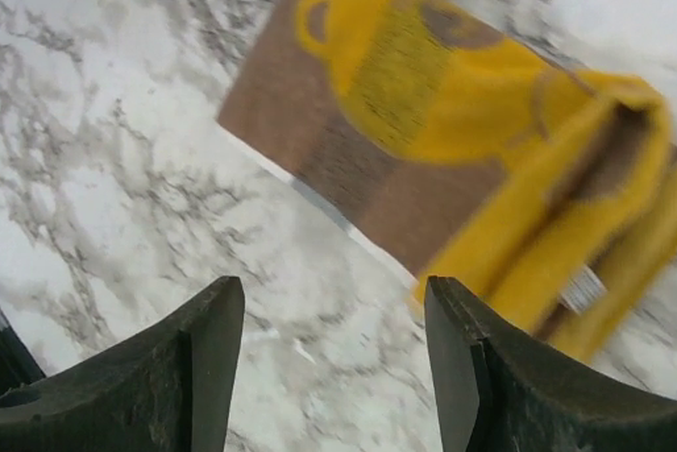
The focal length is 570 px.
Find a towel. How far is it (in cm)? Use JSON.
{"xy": [486, 160], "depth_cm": 27.1}
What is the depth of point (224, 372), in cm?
12.6
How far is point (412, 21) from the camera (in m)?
0.28
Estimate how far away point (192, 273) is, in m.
0.38
